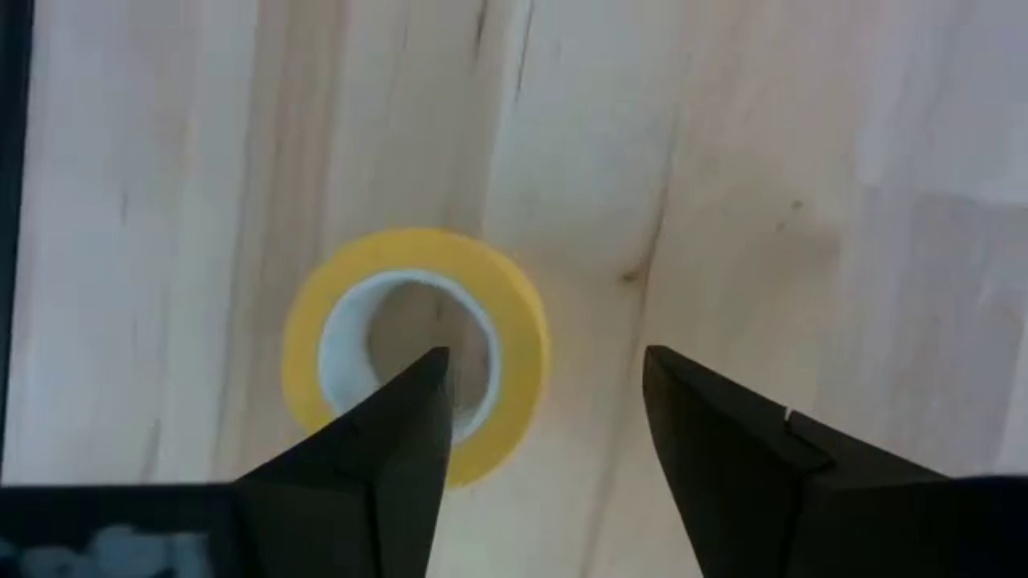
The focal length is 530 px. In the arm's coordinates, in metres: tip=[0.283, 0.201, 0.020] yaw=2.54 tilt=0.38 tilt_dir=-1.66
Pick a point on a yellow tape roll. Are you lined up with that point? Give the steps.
Yellow tape roll: pixel (522, 350)
Where the gripper would land: (574, 355)
Error right in the image: about -0.010 m
Error up in the image: about 0.004 m
Image right, in the arm's axes = (cos(yaw), sin(yaw)) = (cos(2.54), sin(2.54)) = (-0.824, 0.566)
Image up, in the arm's axes = (-sin(yaw), cos(yaw)) = (-0.566, -0.824)
Move = error right * image right + error up * image up = -0.010 * (-0.824, 0.566) + 0.004 * (-0.566, -0.824) = (0.006, -0.009) m
Goal = tip + move = (0.283, 0.201) + (0.006, -0.009) = (0.289, 0.192) m
Length of the move = sqrt(0.006^2 + (-0.009)^2) = 0.011 m
Lined up (within 0.02 m)? 0.011 < 0.02, so yes
